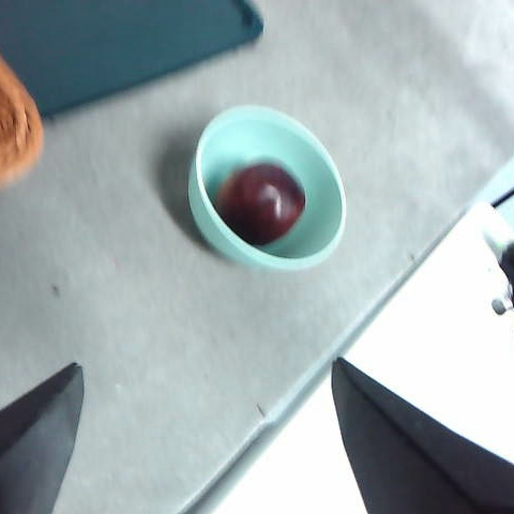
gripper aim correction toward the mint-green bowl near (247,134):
2.8 centimetres to the right and 2.9 centimetres up
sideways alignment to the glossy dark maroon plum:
3.5 centimetres to the right
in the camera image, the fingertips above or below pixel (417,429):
above
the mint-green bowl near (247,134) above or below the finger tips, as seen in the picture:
above
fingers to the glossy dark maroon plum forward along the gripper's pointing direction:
22.2 centimetres
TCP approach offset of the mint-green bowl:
27.6 centimetres
